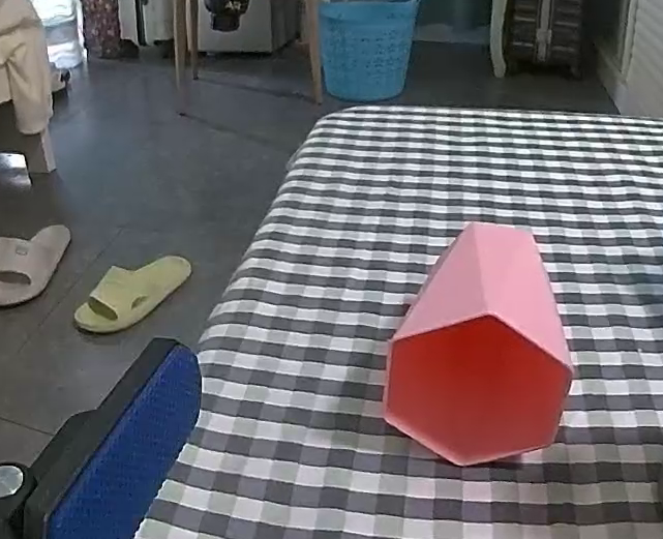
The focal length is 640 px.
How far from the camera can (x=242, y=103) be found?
209.5 centimetres

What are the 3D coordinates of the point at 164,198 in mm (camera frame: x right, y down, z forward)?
(-415, -164, 1537)

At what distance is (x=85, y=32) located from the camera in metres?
2.679

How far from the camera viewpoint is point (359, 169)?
0.447 metres

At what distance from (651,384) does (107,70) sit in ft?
8.847

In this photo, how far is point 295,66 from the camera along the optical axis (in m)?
2.434

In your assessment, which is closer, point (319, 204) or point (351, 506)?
point (351, 506)

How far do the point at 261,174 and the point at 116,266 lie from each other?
53.6 centimetres

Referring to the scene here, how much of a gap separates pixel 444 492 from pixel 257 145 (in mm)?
1652

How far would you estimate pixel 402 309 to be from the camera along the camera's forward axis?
31.4 centimetres

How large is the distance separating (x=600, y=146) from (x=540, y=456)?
31.4 cm

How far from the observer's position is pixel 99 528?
0.268 feet

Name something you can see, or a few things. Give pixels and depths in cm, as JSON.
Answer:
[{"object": "pink hexagonal cup", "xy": [481, 349], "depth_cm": 20.4}]

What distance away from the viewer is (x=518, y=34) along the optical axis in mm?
2248

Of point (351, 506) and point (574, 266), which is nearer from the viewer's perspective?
point (351, 506)

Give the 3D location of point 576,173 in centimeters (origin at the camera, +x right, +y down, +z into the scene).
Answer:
(17.4, -6.7, 42.6)

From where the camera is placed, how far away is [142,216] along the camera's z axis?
1.470m

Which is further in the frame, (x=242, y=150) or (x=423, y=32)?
(x=423, y=32)
